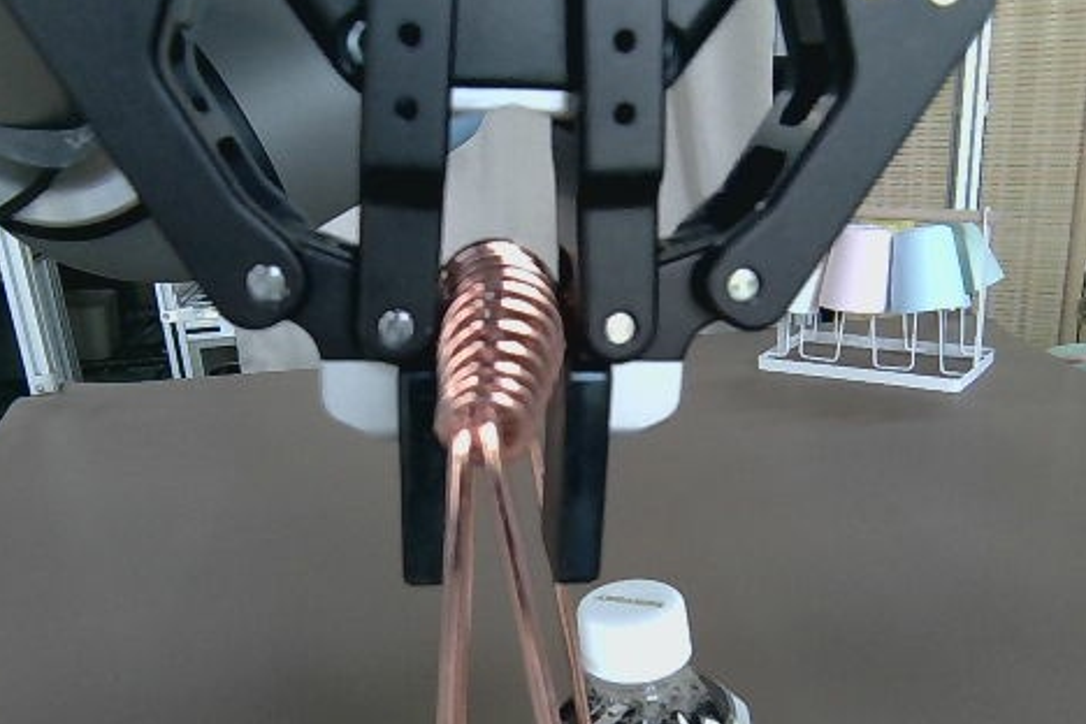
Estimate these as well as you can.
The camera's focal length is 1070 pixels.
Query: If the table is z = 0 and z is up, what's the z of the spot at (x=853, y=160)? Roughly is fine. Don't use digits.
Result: Thirty-four centimetres
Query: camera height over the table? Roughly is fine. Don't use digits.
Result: Thirty-six centimetres
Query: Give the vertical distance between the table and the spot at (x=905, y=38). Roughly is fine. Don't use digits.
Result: Thirty-six centimetres
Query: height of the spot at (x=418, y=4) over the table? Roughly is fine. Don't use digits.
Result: Thirty-six centimetres
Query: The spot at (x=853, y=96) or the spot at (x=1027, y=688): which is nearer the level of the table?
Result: The spot at (x=1027, y=688)
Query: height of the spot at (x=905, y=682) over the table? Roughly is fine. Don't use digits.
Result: Zero centimetres
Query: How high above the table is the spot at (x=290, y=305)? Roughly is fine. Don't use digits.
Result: Thirty-three centimetres
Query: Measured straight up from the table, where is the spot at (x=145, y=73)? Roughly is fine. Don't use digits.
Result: Thirty-six centimetres
